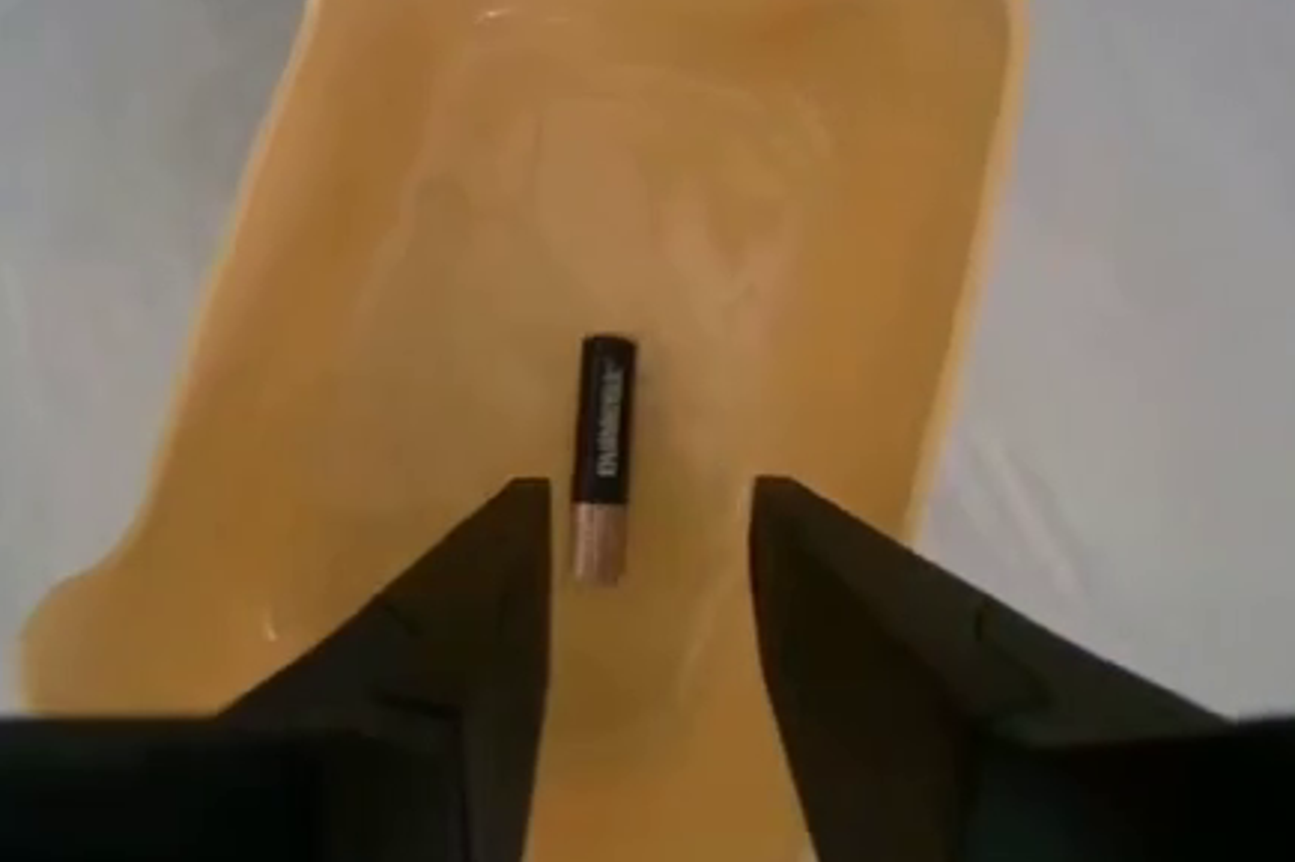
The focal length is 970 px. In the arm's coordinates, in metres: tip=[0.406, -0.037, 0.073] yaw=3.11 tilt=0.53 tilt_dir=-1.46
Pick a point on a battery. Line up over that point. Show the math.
Battery: pixel (607, 377)
Spot straight below the gripper: (654, 531)
Offset right in the image ≈ -0.009 m
Offset up in the image ≈ 0.028 m
Image right, in the arm's axes = (cos(yaw), sin(yaw)) = (cos(3.11), sin(3.11)) = (-1.000, 0.032)
Image up, in the arm's axes = (-sin(yaw), cos(yaw)) = (-0.032, -1.000)
Move = offset right × image right + offset up × image up = -0.009 × (-1.000, 0.032) + 0.028 × (-0.032, -1.000) = (0.008, -0.028) m
Goal = tip + move = (0.406, -0.037) + (0.008, -0.028) = (0.414, -0.065) m
Length of the move = √(0.008² + (-0.028)²) = 0.029 m
Lined up before the move (within 0.02 m)? 0.029 ≥ 0.02, so no
